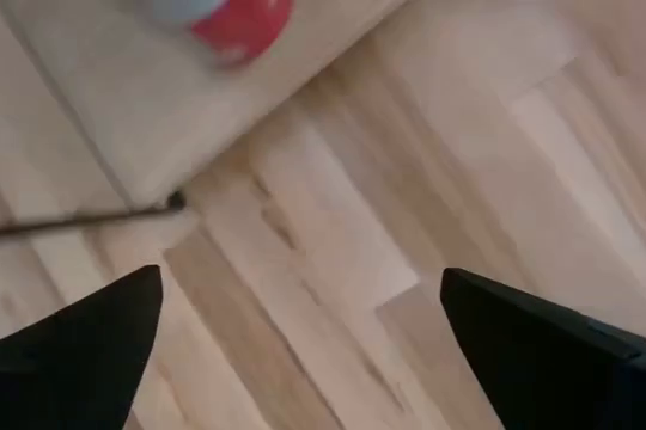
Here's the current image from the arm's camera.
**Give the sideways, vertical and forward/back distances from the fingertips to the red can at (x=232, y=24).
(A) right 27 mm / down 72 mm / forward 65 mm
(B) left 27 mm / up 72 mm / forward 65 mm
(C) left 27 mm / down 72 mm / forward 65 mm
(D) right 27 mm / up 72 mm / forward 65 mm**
(B) left 27 mm / up 72 mm / forward 65 mm

